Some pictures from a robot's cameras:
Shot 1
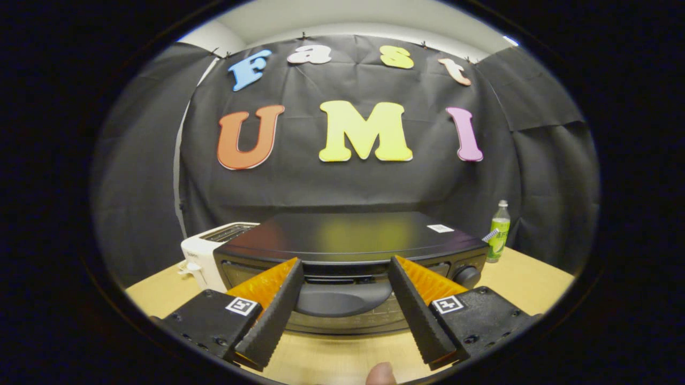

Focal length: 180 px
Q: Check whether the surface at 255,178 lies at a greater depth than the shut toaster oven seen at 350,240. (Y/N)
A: Y
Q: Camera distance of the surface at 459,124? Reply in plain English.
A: Somewhere near 59.6 cm.
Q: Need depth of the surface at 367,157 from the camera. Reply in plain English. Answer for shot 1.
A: It's 60.7 cm away.
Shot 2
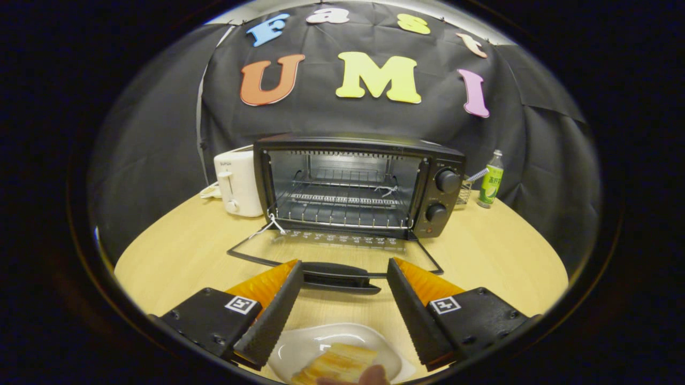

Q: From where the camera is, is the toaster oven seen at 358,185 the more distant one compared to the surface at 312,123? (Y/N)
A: N
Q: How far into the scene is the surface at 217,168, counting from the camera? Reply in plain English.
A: The surface at 217,168 sits about 29.1 cm away.
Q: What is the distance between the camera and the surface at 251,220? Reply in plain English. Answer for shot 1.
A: Roughly 58.8 cm.
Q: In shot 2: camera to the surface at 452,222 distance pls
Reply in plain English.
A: Its depth is about 35.3 cm.
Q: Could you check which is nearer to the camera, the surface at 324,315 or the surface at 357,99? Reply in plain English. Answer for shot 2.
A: I'd say the surface at 324,315.
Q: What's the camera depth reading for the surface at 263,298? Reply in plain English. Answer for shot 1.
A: The camera is 8.0 cm from the surface at 263,298.
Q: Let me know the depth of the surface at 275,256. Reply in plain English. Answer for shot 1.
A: 15.1 cm.
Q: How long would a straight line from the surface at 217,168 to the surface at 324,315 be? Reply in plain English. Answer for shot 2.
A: Straight line: 36.3 cm.
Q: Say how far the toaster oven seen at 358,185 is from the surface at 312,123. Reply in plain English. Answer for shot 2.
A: approx 38.9 cm
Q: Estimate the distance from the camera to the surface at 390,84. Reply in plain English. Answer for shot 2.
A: 54.3 cm, roughly.
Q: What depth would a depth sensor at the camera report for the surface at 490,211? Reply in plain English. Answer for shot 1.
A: That's 63.1 cm.
